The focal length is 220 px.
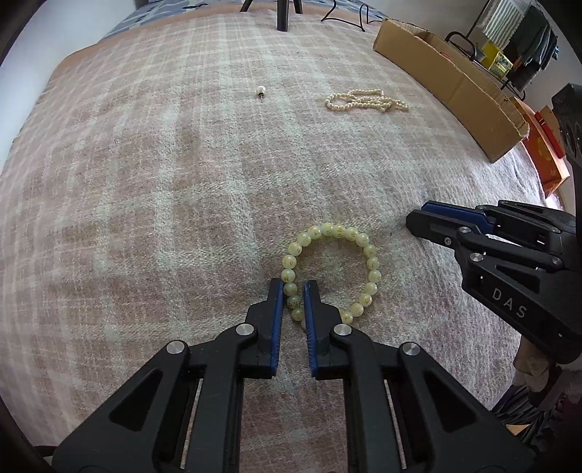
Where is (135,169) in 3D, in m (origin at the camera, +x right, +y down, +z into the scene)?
(-0.109, -0.042, 0.126)

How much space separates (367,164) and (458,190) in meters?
0.101

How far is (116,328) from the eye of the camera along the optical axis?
3.61 inches

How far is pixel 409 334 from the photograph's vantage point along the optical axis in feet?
0.381

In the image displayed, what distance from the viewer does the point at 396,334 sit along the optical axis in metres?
0.115

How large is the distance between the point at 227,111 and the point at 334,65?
0.146 m

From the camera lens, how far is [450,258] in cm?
13.8

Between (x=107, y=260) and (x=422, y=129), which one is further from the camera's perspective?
(x=422, y=129)

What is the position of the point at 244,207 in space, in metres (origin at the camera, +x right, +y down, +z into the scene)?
(-0.027, -0.013, 0.129)

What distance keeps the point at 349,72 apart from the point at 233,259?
0.755ft

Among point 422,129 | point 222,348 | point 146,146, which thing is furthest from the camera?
point 422,129

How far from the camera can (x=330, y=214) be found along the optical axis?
13.4 cm

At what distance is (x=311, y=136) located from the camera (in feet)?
0.505

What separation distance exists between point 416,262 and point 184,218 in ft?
0.488

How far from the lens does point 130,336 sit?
9.2 centimetres

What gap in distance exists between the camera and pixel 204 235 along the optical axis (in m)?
0.120

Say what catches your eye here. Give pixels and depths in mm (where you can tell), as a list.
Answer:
- pink-and-cream plaid woollen blanket (152, 189): 123 mm
- dark rack (470, 46)

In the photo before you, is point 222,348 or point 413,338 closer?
point 222,348
